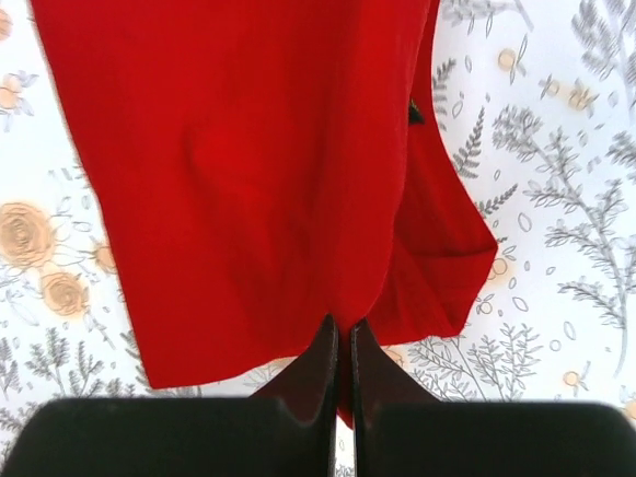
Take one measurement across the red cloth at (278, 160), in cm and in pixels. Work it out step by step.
True size ≈ 18.8 cm
Edge pixels: (97, 196), (437, 130)
Apparent size = √((437 − 97)² + (196 − 130)²) = 346 px
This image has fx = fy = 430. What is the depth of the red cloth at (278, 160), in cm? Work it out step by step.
Distance = focal length × true size / apparent size = 430 × 18.8 / 346 = 23.4 cm
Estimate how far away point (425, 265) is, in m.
0.225
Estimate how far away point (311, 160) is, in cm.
21.3
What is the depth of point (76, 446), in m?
0.032
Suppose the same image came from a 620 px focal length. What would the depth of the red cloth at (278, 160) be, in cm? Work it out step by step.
Distance = focal length × true size / apparent size = 620 × 18.8 / 346 = 33.7 cm
